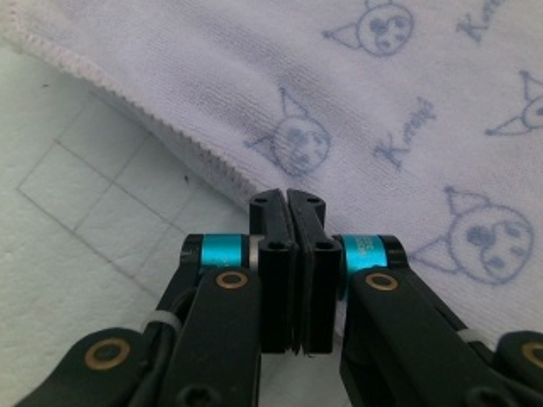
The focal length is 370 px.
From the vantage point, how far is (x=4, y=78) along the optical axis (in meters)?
0.118

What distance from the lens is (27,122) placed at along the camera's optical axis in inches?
4.56

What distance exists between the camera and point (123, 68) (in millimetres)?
102

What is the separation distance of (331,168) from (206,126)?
0.042 metres

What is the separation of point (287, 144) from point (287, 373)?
0.068 m

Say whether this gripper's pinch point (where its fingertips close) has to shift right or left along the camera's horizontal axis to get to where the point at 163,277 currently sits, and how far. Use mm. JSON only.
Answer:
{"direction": "left", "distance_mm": 35}

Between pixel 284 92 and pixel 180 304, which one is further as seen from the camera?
pixel 284 92

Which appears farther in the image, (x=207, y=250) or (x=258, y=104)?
(x=258, y=104)

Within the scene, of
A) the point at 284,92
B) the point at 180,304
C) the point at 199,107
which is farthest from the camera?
the point at 284,92

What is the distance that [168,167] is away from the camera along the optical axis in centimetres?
11.5

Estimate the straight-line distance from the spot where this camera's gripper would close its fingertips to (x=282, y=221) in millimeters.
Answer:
30

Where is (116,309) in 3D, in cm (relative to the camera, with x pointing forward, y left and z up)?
(10.6, 4.6, -3.2)

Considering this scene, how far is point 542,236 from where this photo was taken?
117 millimetres

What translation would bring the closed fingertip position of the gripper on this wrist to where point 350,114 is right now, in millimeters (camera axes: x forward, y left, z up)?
(6, -23, 36)

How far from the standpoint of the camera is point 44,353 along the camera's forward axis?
0.103 meters

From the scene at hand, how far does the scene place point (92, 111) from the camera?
117 millimetres

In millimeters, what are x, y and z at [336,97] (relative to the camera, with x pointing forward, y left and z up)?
(121, -21, 34)

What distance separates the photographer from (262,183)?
0.097 m

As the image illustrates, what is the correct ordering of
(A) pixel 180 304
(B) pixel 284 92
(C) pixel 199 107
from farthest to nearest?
(B) pixel 284 92, (C) pixel 199 107, (A) pixel 180 304

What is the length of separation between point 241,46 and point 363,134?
0.050 metres

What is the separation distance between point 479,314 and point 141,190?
0.108m

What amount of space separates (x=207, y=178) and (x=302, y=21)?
6.4 cm

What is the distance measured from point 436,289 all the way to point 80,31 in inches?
5.11

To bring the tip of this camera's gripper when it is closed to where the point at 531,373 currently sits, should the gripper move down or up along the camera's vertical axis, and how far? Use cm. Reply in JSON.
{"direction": "down", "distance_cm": 1.7}

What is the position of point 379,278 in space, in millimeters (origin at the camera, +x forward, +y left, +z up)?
(73, -21, -15)

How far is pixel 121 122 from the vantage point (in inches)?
4.61

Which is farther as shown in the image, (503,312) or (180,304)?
(503,312)
